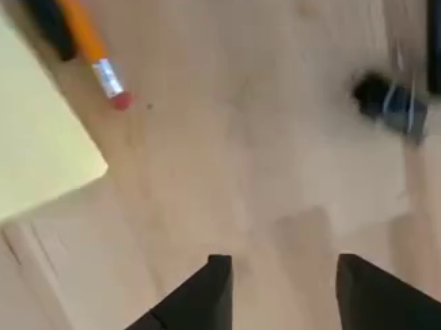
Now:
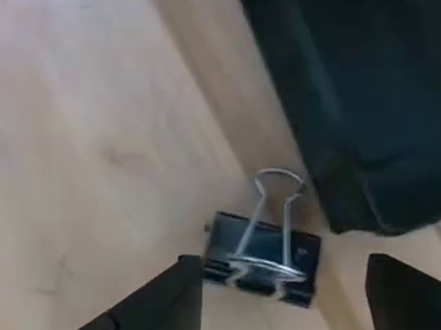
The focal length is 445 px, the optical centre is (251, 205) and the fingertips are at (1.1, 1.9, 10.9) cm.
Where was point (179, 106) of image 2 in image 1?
out of view
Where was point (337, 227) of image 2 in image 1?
[435, 87]
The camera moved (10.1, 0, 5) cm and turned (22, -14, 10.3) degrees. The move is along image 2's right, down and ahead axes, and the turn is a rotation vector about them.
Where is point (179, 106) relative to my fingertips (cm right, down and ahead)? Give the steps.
In image 1: out of view, so can't triangulate
Estimated depth ≈ 13.9 cm
Right of the camera = (x − centre x) × depth / focal length = (179 − 251) × 13.9 / 445 = -2.2 cm
Down from the camera = (y − centre y) × depth / focal length = (106 − 205) × 13.9 / 445 = -3.1 cm
Offset = (right, down, depth) − fingertips = (-2.2, -3.1, 13.9) − (1.1, 1.9, 10.9) = (-3.3, -5.0, 3.0) cm
Would closing now pinch that exact spot? no
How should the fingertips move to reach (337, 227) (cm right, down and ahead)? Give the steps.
In image 1: (435, 87)
Lens distortion: small
Without the rotation = (435, 87) rotated by (-22, 14, -10.3) degrees = (556, 212)
Disparity in x = 556 − 337 = 219 px
Pixels from centre = 556 − 251 = 305 px
Depth = (focal length × move right − pixels from centre × move ahead) / disparity = (445 × 10.1 − 305 × 5) / 219 = (4494.5 − 1525) / 219 = 2969.5 / 219 = 13.6 cm
Right of the camera = (x − centre x) × depth / focal length = (337 − 251) × 13.6 / 445 = 2.6 cm
Down from the camera = (y − centre y) × depth / focal length = (227 − 205) × 13.6 / 445 = 0.7 cm
Offset = (right, down, depth) − fingertips = (2.6, 0.7, 13.6) − (1.1, 1.9, 10.9) = (1.5, -1.2, 2.7) cm
Would closing now pinch that exact spot? no
